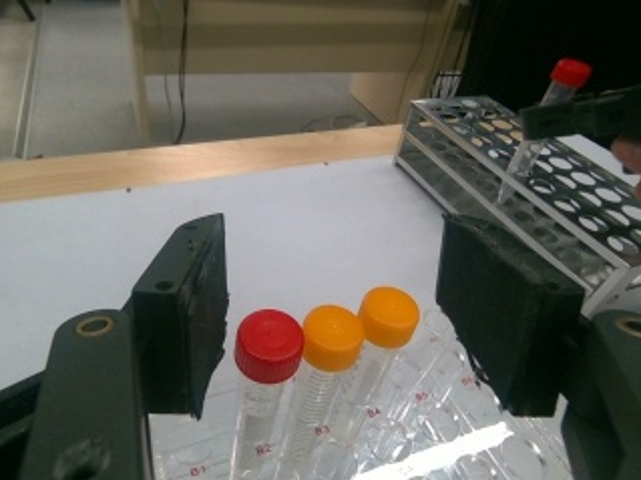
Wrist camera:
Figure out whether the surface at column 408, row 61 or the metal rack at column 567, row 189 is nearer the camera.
the metal rack at column 567, row 189
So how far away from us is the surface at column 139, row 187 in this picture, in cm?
approximately 37.5 centimeters
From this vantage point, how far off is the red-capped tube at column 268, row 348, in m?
approximately 0.126 meters
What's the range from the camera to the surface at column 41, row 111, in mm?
approximately 1784 millimeters
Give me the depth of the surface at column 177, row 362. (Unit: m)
approximately 0.075 meters
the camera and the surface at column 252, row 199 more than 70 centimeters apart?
no
